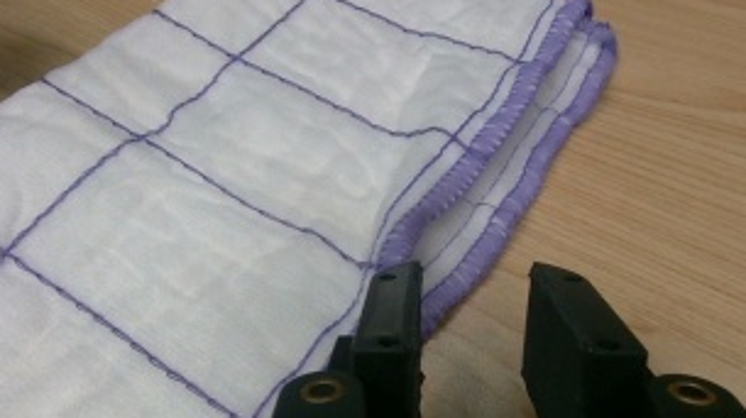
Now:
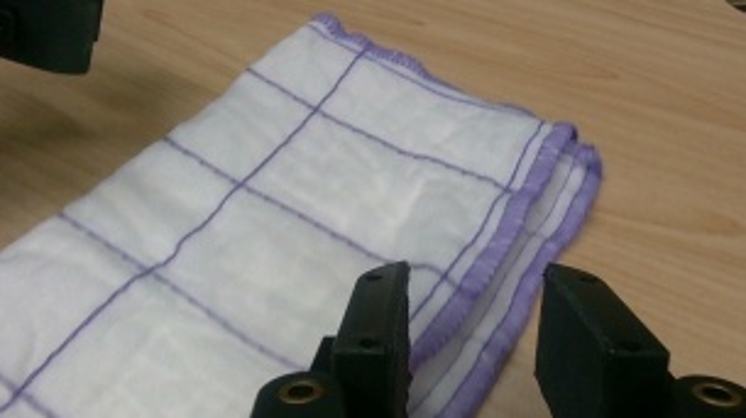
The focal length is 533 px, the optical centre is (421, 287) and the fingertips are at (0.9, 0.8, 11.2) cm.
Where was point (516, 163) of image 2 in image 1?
[528, 36]
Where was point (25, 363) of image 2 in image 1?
[12, 223]
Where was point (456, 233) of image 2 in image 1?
[465, 99]
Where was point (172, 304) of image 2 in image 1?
[166, 168]
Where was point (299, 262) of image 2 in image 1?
[299, 130]
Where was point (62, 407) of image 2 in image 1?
[53, 267]
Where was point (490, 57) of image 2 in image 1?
out of view
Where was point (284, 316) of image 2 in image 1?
[285, 181]
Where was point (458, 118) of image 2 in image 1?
out of view
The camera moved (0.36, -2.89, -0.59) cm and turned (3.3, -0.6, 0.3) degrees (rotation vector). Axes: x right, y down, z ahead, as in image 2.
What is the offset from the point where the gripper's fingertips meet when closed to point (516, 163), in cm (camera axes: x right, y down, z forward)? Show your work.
Match in image 1: (528, 36)
Lens distortion: small
Corrected for the turn = (528, 36) rotated by (-3.3, 0.6, -0.3) degrees = (530, 72)
Disparity in y = 72 - 163 = -91 px
Pixels from centre = 72 - 287 = -215 px
Depth = (focal length * move down - pixels from centre * move ahead) / disparity = (533 * (-2.89) - (-215) * (-0.59)) / (-91) = (-1540.37 - 126.85) / (-91) = -1667.22 / (-91) = 18.3 cm
Right of the camera = (x - centre x) * depth / focal length = (516 - 421) * 18.3 / 533 = 3.3 cm
Down from the camera = (y - centre y) * depth / focal length = (163 - 287) * 18.3 / 533 = -4.3 cm
From the fingertips = (right, down, depth) - fingertips = (3.3, -4.3, 18.3) - (0.9, 0.8, 11.2) = (2.4, -5.1, 7.1) cm
If I closed now, would that point be between the fingertips? no
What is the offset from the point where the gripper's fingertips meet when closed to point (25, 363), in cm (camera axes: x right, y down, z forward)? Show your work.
Match in image 1: (12, 223)
Lens distortion: small
Corrected for the turn = (12, 223) rotated by (-3.3, 0.6, -0.3) degrees = (23, 256)
Disparity in y = 256 - 363 = -107 px
Pixels from centre = 256 - 287 = -31 px
Depth = (focal length * move down - pixels from centre * move ahead) / disparity = (533 * (-2.89) - (-31) * (-0.59)) / (-107) = (-1540.37 - 18.29) / (-107) = -1558.66 / (-107) = 14.6 cm
Right of the camera: about -11.0 cm
Down from the camera: about 2.1 cm
From the fingertips = (right, down, depth) - fingertips = (-11.0, 2.1, 14.6) - (0.9, 0.8, 11.2) = (-11.9, 1.3, 3.4) cm
If I closed now, would that point be between the fingertips? no
